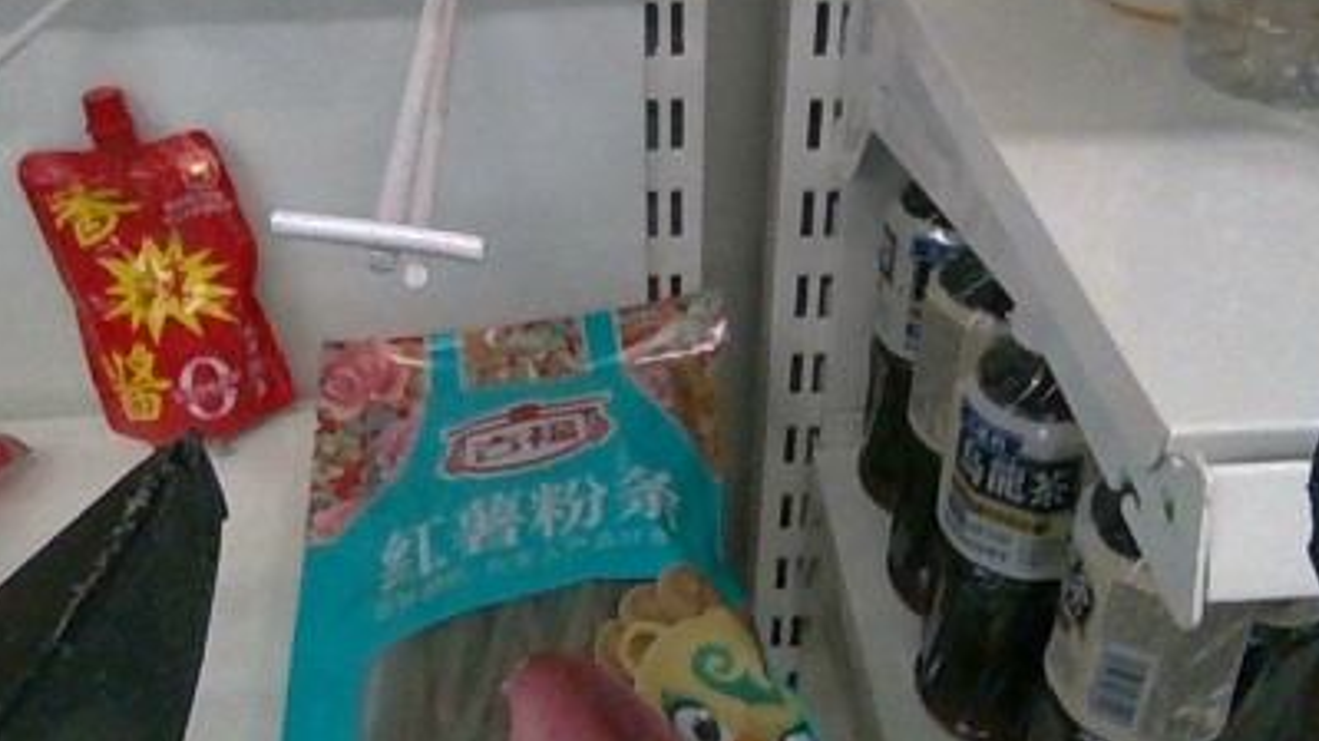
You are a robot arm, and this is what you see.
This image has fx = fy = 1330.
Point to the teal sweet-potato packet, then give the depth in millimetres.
x=547, y=693, 446 mm
